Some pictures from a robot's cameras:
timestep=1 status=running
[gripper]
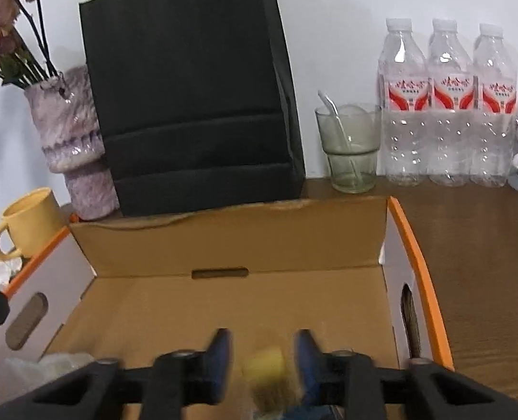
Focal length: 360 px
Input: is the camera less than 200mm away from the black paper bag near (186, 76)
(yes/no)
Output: no
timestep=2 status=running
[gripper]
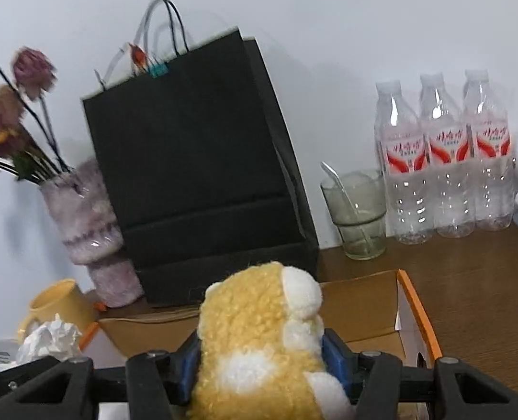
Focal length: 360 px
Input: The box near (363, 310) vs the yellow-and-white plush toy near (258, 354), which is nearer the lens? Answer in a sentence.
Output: I'd say the yellow-and-white plush toy.
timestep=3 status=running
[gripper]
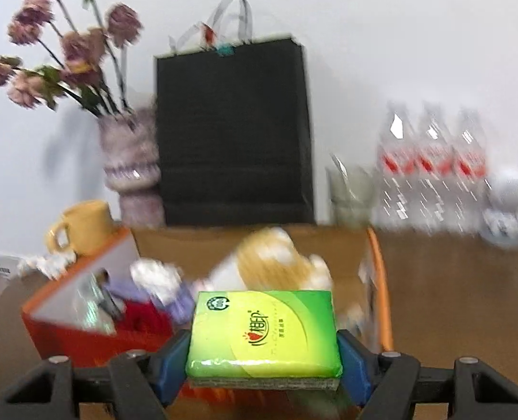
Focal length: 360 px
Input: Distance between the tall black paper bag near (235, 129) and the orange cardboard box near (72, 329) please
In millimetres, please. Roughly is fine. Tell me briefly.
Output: About 391mm.
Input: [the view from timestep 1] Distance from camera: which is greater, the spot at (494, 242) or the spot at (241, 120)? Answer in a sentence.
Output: My answer is the spot at (241, 120).
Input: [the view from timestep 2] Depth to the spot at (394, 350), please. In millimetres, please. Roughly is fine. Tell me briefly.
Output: Looks like 292mm.
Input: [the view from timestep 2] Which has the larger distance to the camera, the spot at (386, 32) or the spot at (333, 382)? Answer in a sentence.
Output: The spot at (386, 32) lies farther out.
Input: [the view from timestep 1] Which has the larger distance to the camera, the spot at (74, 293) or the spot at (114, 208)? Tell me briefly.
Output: Probably the spot at (114, 208).
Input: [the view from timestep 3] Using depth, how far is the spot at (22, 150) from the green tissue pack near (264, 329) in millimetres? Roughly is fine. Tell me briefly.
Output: Roughly 1056mm.
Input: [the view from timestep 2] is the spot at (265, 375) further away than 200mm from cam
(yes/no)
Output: no
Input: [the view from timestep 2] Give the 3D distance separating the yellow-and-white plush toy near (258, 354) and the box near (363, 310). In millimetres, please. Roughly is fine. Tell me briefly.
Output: About 237mm.
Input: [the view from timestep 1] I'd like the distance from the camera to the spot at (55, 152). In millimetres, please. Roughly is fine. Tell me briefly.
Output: About 476mm.
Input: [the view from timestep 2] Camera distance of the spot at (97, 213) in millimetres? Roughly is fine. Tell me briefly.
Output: Close to 507mm.
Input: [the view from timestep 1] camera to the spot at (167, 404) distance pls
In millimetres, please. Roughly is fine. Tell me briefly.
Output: 64mm.
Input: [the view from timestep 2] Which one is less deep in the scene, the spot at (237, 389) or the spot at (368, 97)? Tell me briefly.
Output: Going with the spot at (237, 389).
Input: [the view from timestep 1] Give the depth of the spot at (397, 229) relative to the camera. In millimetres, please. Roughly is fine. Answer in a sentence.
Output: It's about 259mm away.
